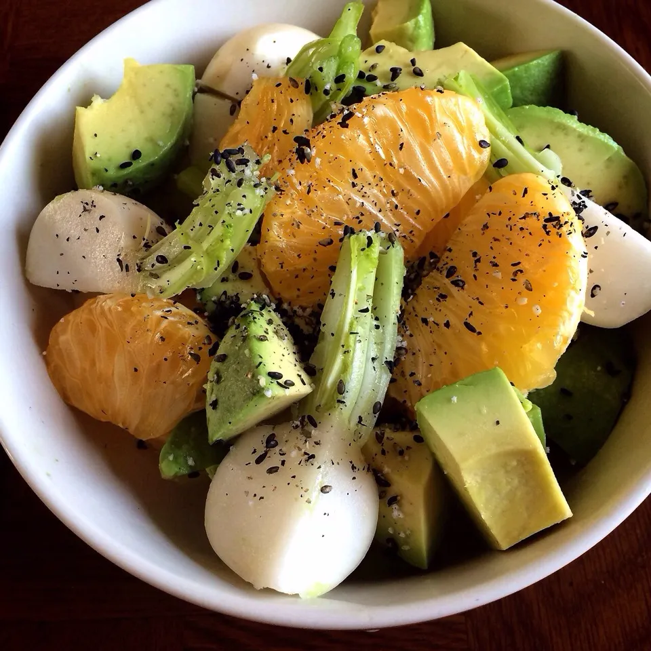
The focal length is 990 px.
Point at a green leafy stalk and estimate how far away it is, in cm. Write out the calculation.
Location: (358, 335)
Opposite edges: (340, 430), (376, 233)
Size in the image = √((376 - 340)² + (430 - 233)²) = 200 px
Real size ≈ 3.7 cm
Distance from the camera = focal length · real size / size in the image = 990 · 3.7 / 200 = 18.3 cm
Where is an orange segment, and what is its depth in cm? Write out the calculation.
Location: (498, 292)
Opposite edges: (413, 408), (563, 194)
Size in the image = √((563 - 413)² + (408 - 194)²) = 261 px
Real size ≈ 4.8 cm
Distance from the camera = focal length · real size / size in the image = 990 · 4.8 / 261 = 18.2 cm
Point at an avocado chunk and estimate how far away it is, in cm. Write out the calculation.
Location: (493, 458)
Opposite edges: (451, 384), (535, 532)
Size in the image = √((535 - 451)² + (532 - 384)²) = 170 px
Real size ≈ 2.9 cm
Distance from the camera = focal length · real size / size in the image = 990 · 2.9 / 170 = 16.9 cm
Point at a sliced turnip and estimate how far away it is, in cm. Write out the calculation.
Location: (317, 456)
Opposite edges: (265, 586), (387, 239)
Size in the image = √((387 - 265)² + (586 - 239)²) = 368 px
Real size ≈ 6.7 cm
Distance from the camera = focal length · real size / size in the image = 990 · 6.7 / 368 = 18.0 cm
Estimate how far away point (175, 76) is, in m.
0.215
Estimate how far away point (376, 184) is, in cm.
19.1
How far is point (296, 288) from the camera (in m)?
0.196
